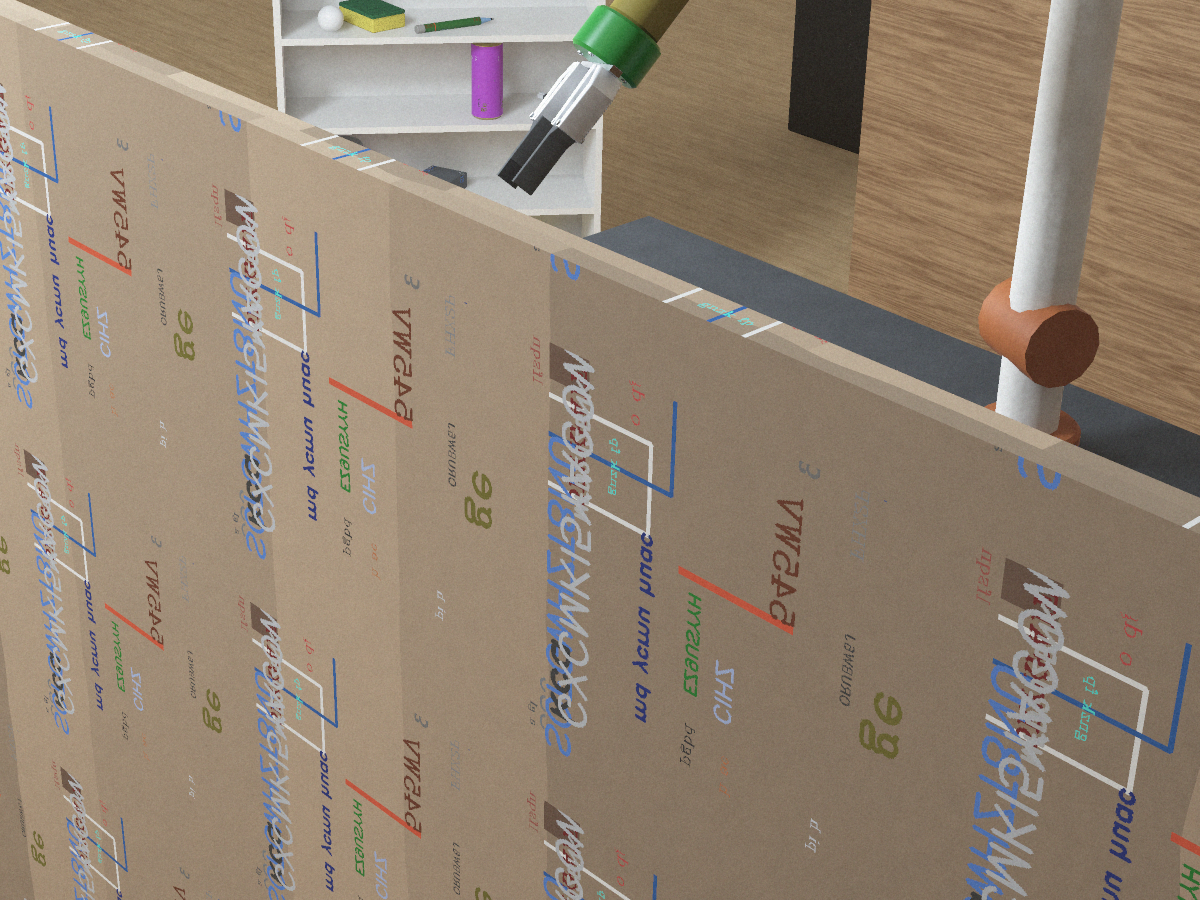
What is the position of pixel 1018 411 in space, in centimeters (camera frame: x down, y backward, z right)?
(-3.4, -189.6, 36.9)

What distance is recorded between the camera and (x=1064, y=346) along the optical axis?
72.97 inches

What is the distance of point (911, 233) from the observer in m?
3.759

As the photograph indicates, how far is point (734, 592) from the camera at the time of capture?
0.822m

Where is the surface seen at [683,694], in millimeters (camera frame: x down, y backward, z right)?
(98, -864, 34)

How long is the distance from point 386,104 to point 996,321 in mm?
2025

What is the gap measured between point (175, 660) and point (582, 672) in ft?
1.180

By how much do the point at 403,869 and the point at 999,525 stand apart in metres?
0.467

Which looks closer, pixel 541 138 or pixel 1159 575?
pixel 1159 575

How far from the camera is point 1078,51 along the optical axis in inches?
68.70

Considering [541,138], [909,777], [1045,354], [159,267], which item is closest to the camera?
[909,777]

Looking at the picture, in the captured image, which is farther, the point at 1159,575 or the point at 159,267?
the point at 159,267

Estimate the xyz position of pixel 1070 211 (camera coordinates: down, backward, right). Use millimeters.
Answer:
(-200, -1807, 395)

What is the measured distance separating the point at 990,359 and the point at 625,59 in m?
0.664

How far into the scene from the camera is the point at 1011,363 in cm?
188.5

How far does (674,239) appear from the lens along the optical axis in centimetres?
239.0

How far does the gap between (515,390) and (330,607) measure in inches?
8.46

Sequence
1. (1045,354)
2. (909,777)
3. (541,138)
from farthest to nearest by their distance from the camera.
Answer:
(1045,354)
(541,138)
(909,777)

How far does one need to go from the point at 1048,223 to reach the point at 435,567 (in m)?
0.989

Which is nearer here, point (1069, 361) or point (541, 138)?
point (541, 138)

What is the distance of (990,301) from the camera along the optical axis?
1.895 meters

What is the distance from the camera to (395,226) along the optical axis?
2.987 feet

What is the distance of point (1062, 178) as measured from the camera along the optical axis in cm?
179.4
